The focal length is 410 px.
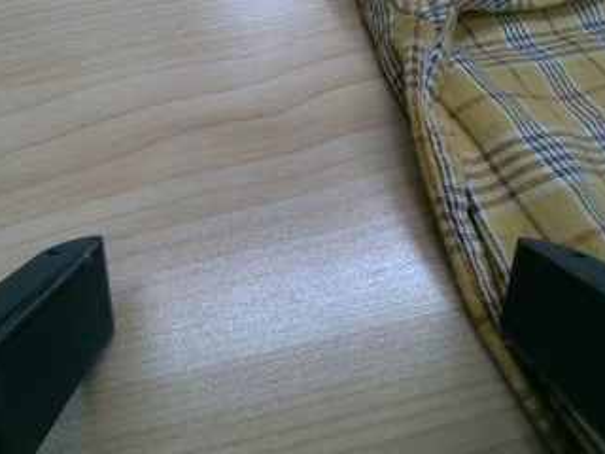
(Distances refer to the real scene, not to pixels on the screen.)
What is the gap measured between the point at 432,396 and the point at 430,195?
50 mm

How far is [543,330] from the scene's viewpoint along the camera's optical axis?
3.08 inches

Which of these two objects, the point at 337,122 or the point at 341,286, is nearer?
the point at 341,286

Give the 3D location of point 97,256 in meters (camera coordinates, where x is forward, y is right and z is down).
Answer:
(0.078, -0.040, 0.006)

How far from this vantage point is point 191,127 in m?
0.123

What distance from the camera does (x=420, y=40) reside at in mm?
123

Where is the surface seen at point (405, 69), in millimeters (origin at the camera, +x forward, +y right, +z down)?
(122, 30, -46)

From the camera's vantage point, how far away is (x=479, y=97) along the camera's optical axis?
0.123 m

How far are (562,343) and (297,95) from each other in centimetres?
9.7

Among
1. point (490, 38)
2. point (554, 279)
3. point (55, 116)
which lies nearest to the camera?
point (554, 279)

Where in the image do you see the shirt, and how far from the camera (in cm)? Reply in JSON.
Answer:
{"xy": [551, 142], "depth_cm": 11.7}

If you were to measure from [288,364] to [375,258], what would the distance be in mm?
35

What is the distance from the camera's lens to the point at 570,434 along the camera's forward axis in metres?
0.088

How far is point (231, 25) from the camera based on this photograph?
0.145 metres

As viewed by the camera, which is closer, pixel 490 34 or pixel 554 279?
pixel 554 279

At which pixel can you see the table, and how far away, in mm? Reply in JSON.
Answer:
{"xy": [201, 190], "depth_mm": 113}

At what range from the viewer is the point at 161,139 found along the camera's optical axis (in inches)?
4.72

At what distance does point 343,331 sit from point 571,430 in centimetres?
4.9

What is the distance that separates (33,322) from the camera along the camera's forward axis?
0.060 metres
